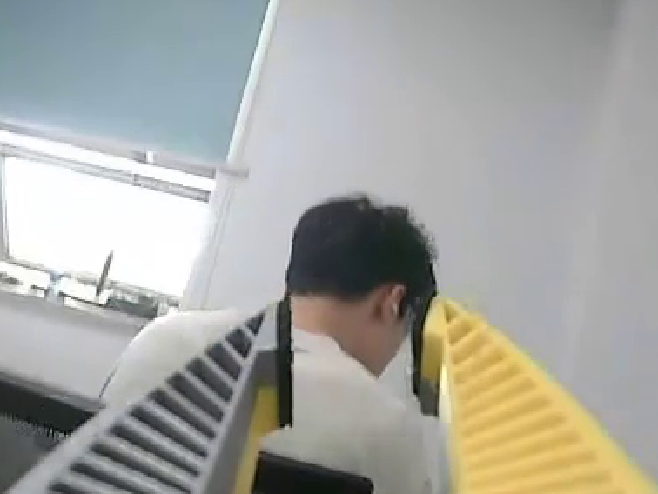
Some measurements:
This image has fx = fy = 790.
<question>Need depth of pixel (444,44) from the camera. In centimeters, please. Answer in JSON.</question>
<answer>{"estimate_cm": 293.4}</answer>
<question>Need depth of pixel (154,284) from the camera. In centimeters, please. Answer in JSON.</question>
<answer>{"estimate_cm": 293.9}</answer>
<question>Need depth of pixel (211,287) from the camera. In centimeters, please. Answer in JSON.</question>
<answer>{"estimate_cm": 284.5}</answer>
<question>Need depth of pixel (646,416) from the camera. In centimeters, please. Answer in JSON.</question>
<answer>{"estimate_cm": 230.1}</answer>
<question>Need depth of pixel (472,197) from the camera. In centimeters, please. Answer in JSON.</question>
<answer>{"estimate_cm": 280.1}</answer>
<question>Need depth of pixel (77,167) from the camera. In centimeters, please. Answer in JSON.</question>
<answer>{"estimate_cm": 302.2}</answer>
